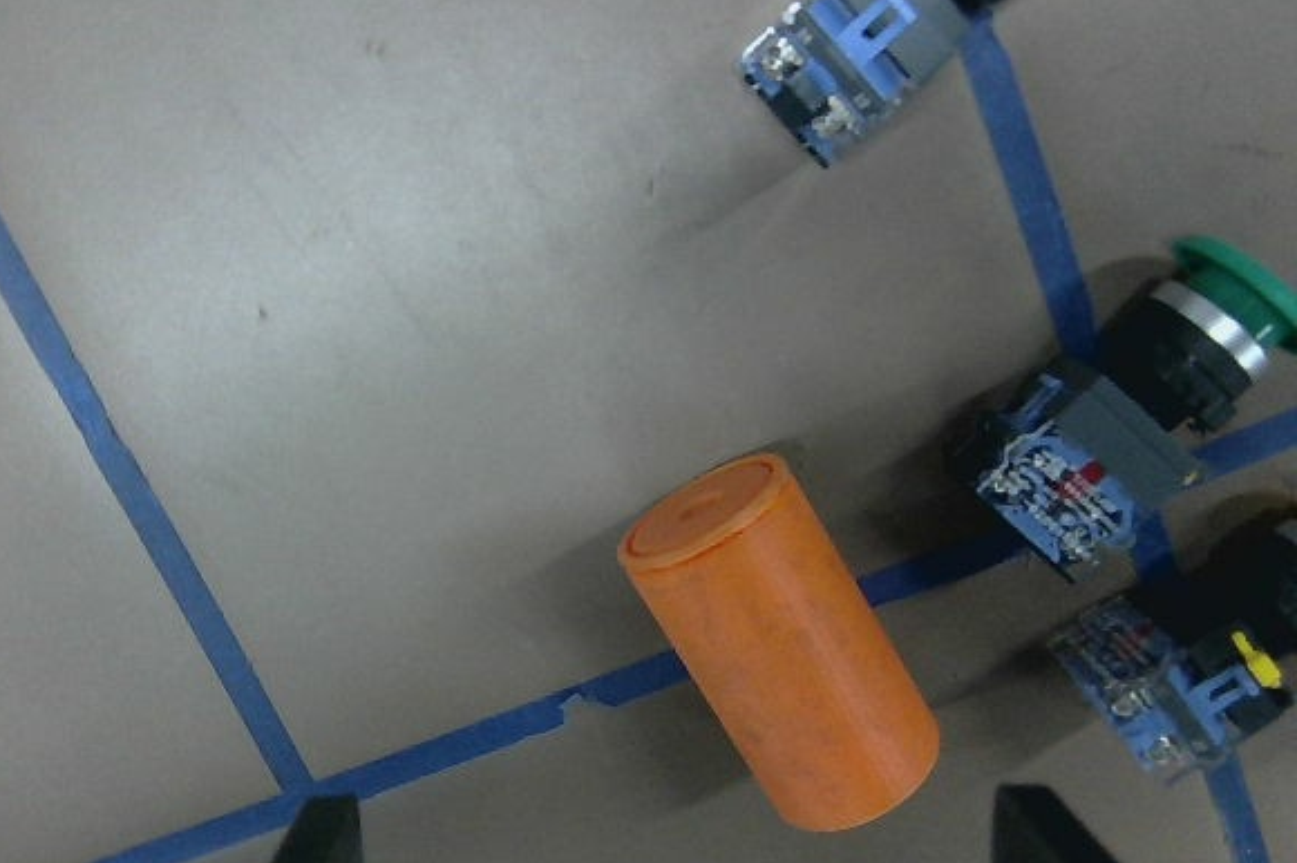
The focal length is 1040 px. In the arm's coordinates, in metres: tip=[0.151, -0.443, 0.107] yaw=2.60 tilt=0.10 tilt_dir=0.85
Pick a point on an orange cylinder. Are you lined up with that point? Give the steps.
Orange cylinder: at (743, 577)
Going straight down, the gripper lands at: (649, 618)
Offset right in the image ≈ 0.021 m
Offset up in the image ≈ 0.012 m
Image right, in the arm's axes = (cos(yaw), sin(yaw)) = (cos(2.60), sin(2.60)) = (-0.857, 0.516)
Image up, in the arm's axes = (-sin(yaw), cos(yaw)) = (-0.516, -0.857)
Move = offset right · image right + offset up · image up = 0.021 · (-0.857, 0.516) + 0.012 · (-0.516, -0.857) = (-0.024, 0.001) m
Target = tip + move = (0.151, -0.443) + (-0.024, 0.001) = (0.127, -0.442) m
Distance to move = √((-0.024)² + 0.001²) = 0.024 m
Lined up (within 0.02 m)? 0.024 ≥ 0.02, so no
